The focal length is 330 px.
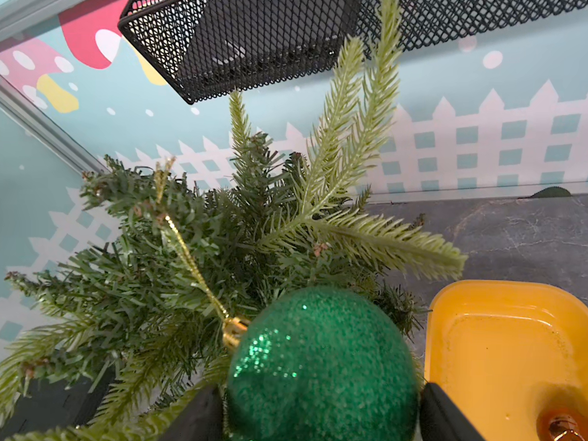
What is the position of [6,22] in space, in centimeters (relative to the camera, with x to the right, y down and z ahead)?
(-41.1, -26.5, 51.2)

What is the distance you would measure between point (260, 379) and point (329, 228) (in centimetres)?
8.6

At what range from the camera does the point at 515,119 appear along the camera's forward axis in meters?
0.42

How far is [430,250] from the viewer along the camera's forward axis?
119 millimetres

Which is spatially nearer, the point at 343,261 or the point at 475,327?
the point at 343,261

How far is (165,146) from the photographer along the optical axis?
687 mm

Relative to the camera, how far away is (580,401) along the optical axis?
1.031ft

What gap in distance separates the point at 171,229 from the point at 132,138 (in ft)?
2.12

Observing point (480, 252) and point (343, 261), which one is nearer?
point (343, 261)

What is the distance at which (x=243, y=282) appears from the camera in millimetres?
166

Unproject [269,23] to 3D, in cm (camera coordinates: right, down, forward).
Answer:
(-1.7, -13.1, 23.8)

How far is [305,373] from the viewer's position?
78 mm

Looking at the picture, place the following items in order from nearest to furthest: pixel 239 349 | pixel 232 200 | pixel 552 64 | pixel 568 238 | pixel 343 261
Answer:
pixel 239 349 → pixel 343 261 → pixel 232 200 → pixel 552 64 → pixel 568 238

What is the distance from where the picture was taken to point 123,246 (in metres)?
0.17

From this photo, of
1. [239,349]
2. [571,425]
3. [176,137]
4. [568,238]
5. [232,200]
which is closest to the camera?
[239,349]

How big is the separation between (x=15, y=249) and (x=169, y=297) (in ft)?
2.36

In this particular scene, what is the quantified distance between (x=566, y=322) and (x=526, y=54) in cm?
29.2

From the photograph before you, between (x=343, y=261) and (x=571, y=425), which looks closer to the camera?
(x=343, y=261)

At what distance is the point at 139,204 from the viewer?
14.1 centimetres

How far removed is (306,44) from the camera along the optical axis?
9.59 inches

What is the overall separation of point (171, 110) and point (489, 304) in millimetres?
580

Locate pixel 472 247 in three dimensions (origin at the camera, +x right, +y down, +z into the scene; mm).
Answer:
(265, 36, 460)

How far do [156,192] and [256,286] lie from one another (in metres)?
0.06
